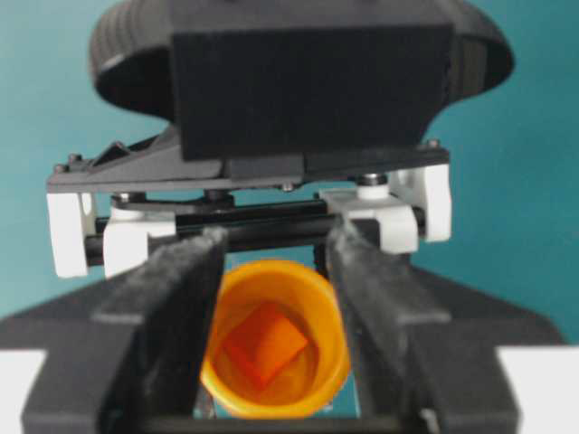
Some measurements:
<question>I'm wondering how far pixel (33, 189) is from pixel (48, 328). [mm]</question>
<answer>I'd say 298 mm.</answer>
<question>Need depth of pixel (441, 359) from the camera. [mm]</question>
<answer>I'd say 80 mm.</answer>
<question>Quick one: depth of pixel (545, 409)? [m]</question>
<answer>The depth is 0.074 m.</answer>
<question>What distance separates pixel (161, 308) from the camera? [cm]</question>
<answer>Maybe 10.0 cm.</answer>
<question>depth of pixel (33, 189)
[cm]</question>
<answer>I'd say 35.8 cm.</answer>
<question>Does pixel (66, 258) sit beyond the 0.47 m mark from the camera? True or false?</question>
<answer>false</answer>
